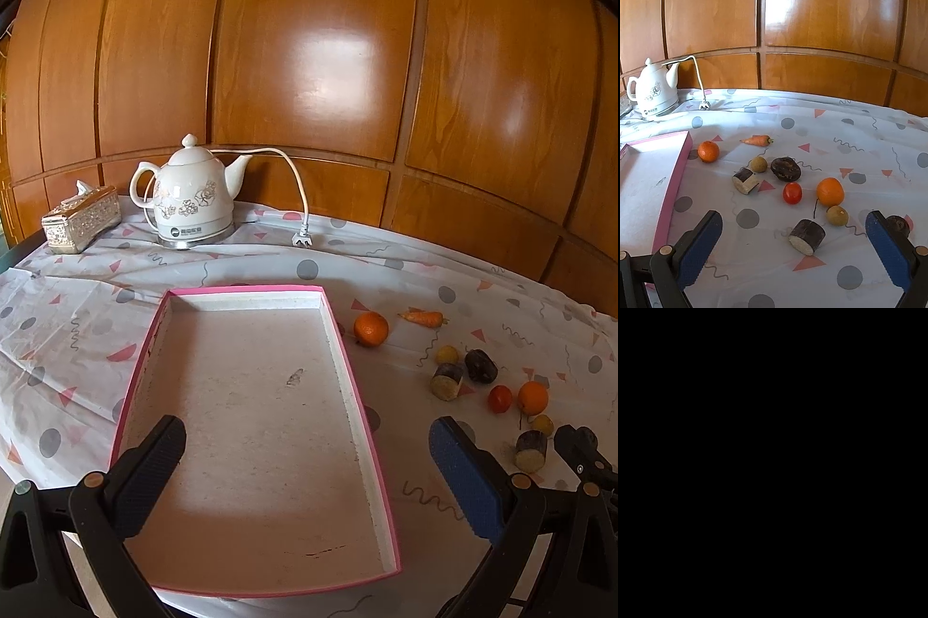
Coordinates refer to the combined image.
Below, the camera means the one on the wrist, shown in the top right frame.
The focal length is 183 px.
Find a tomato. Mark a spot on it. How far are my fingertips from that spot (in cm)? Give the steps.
Where the fingertips would meet: pixel (794, 208), depth: about 12.9 cm
Tomato: pixel (792, 193), depth: about 23.9 cm
Ahead = object depth - fingertip depth = 23.9 - 12.9 = 11.0 cm
Right of the fingertips: about -0.2 cm
Down from the fingertips: about 1.0 cm
Distance = sqrt(ahead^2 + right^2 + down^2) = sqrt(11.0^2 + (-0.2)^2 + 1.0^2) = 11.0 cm
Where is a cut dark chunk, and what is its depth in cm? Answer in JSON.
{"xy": [806, 236], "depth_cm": 17.7}
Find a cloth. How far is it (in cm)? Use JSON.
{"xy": [886, 159], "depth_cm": 33.6}
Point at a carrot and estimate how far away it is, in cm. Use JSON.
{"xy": [756, 140], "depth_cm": 34.2}
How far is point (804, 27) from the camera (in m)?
0.388
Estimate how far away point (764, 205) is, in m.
0.242
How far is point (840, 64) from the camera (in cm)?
43.9
